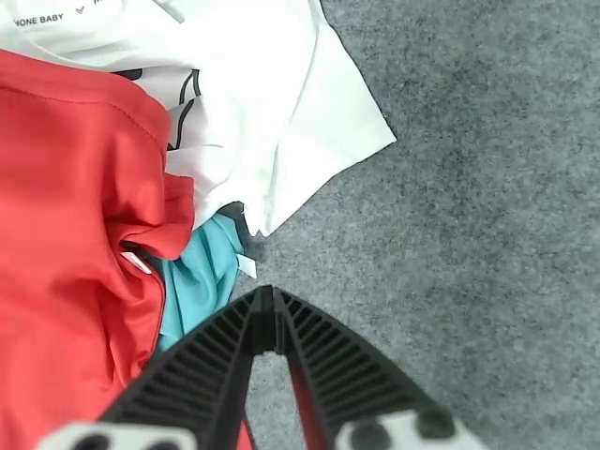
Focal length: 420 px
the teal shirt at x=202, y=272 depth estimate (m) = 0.24
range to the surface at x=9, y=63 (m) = 0.20
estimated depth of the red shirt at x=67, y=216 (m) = 0.18
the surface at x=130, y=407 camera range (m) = 0.08
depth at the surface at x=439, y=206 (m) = 0.25
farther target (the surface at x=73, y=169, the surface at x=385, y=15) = surface at x=385, y=15
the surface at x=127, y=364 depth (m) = 0.23
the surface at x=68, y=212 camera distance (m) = 0.18
